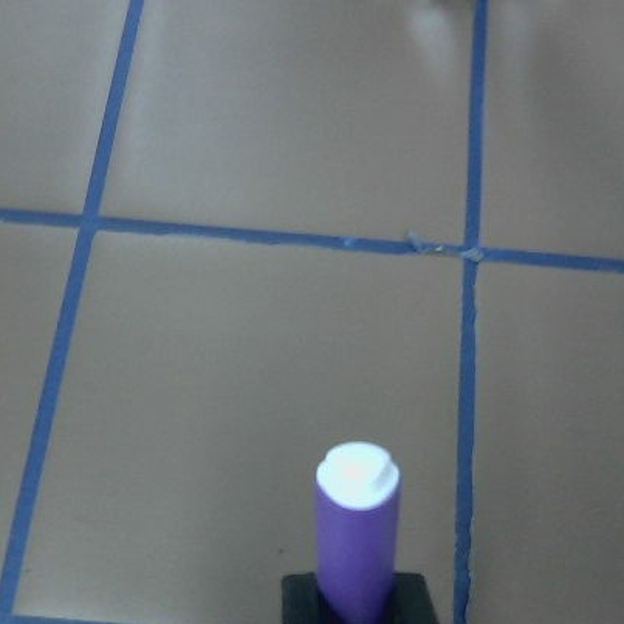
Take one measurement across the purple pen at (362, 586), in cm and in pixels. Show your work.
Physical size ≈ 1.4 cm
Edges: (319, 586), (390, 586)
Size in pixels = 390 - 319 = 71 px
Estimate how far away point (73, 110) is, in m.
0.486
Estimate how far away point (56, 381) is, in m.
0.424
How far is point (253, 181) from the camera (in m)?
0.470
